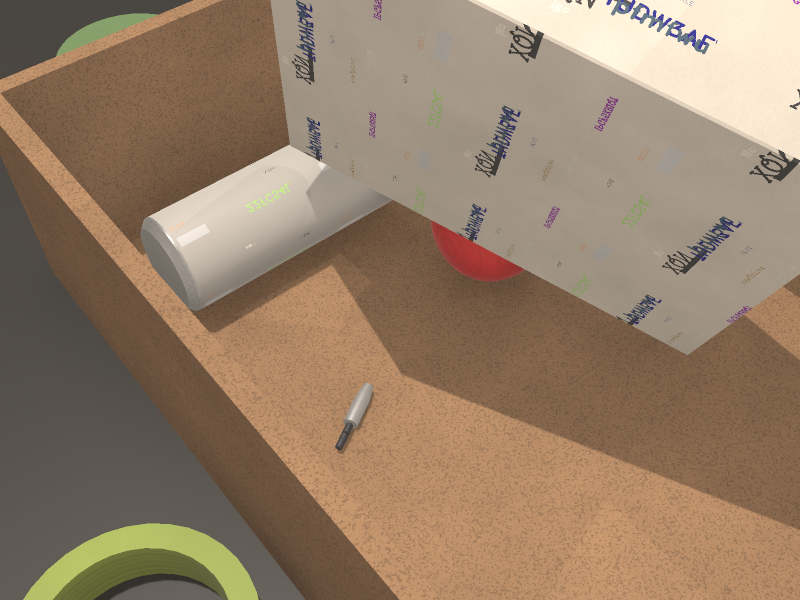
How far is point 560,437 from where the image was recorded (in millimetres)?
422

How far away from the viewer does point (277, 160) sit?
0.472 m

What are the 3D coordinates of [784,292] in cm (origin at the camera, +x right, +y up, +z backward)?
(20.0, 0.4, -47.7)

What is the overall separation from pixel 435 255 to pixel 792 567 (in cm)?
23.0

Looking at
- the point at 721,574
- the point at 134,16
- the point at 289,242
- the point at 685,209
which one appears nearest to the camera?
the point at 685,209

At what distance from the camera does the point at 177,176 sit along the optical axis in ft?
1.650

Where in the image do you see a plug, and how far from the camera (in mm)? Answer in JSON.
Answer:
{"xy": [355, 413], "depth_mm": 425}

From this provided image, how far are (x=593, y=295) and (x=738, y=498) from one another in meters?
0.108

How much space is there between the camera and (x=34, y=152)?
380 mm

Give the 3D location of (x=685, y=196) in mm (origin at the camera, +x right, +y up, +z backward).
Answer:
(97, 35, -311)

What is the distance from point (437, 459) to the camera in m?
0.416

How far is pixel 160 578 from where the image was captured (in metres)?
0.384

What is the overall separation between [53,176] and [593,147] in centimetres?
21.4

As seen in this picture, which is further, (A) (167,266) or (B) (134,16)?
(B) (134,16)

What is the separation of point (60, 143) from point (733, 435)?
0.347 metres

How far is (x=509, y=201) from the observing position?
0.379 metres

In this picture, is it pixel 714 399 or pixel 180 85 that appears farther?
pixel 180 85

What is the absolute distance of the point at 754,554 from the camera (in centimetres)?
38.3
